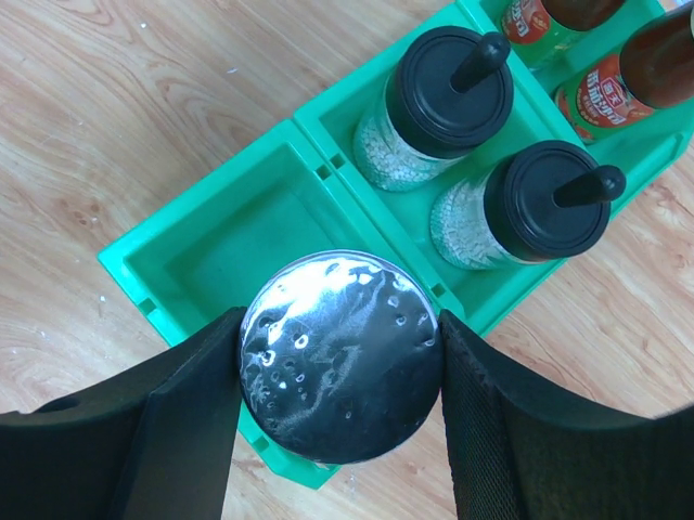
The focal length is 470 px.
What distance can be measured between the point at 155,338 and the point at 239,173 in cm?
13.3

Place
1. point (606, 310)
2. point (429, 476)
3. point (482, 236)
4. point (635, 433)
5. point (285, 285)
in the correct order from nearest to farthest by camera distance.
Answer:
point (635, 433) < point (285, 285) < point (482, 236) < point (429, 476) < point (606, 310)

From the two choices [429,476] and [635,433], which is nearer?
[635,433]

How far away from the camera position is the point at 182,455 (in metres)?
0.09

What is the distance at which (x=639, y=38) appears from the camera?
26.6 cm

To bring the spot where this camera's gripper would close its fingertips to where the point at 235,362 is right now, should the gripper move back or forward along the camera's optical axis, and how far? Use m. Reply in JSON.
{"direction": "back", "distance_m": 0.027}

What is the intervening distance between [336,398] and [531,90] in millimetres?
230

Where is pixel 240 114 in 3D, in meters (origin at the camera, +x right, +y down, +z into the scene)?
(-0.073, -0.100, 0.322)

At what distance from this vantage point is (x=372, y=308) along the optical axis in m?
0.12

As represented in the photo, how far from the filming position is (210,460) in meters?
0.10

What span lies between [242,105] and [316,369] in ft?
0.82

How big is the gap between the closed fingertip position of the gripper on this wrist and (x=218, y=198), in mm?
135

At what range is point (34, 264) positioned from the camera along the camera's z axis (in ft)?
0.97

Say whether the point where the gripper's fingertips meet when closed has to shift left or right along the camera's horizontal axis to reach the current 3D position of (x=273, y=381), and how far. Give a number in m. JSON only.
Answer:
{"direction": "left", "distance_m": 0.018}

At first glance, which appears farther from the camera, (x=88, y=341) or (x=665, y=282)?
(x=665, y=282)

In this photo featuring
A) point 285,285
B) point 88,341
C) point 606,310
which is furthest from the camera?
point 606,310

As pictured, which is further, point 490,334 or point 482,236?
point 490,334

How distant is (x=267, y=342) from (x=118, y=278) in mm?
136

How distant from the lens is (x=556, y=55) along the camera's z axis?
30.5 centimetres

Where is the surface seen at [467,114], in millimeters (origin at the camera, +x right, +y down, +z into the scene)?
(60, -72, 229)

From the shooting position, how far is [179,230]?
25.5 cm

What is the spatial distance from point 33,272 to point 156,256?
0.09m

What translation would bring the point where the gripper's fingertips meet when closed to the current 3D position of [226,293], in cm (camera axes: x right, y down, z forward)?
(-7.8, 0.3, 16.2)

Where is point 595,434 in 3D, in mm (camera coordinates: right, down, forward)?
(23, 16, 43)

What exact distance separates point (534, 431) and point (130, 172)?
310mm

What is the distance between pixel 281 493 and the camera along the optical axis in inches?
12.28

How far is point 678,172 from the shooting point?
37.9 cm
